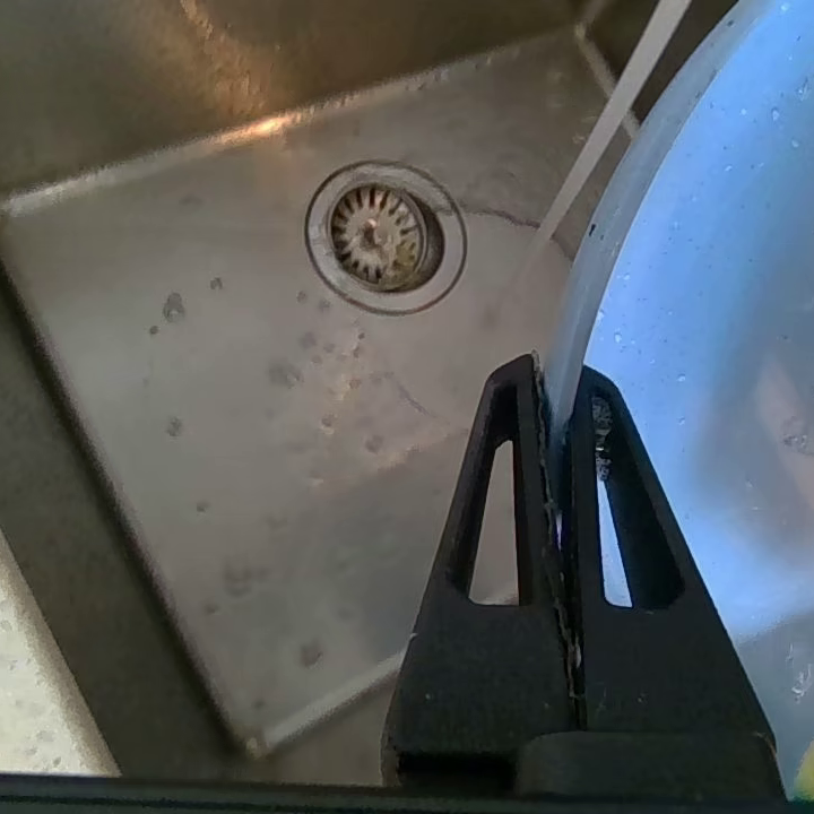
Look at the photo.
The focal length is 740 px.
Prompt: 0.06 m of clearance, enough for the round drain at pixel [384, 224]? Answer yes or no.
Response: no

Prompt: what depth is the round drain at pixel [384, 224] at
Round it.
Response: 0.56 m, roughly.

